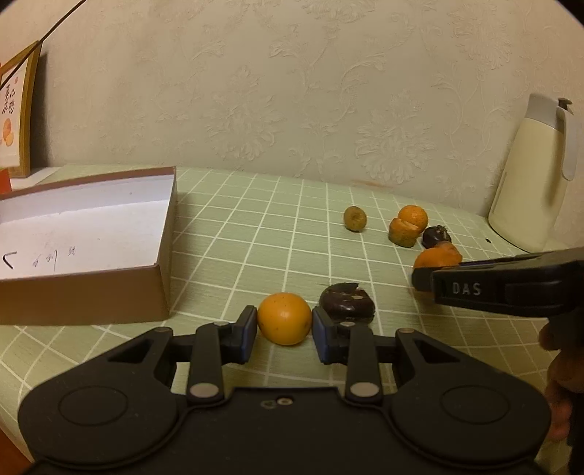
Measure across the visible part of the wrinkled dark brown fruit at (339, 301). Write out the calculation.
True span ≈ 3.9 cm
Edge pixels: (318, 301), (373, 303)
Span in the image = √((373 - 318)² + (303 - 301)²) = 55 px
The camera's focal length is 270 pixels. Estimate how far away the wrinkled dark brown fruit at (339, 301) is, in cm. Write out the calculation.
Depth = focal length × true span / span in the image = 270 × 3.9 / 55 = 19.1 cm
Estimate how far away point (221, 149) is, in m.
0.45
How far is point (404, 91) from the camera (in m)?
0.36
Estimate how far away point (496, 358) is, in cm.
15.7
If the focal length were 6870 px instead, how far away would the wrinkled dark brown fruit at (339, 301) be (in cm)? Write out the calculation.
Depth = focal length × true span / span in the image = 6870 × 3.9 / 55 = 487.1 cm
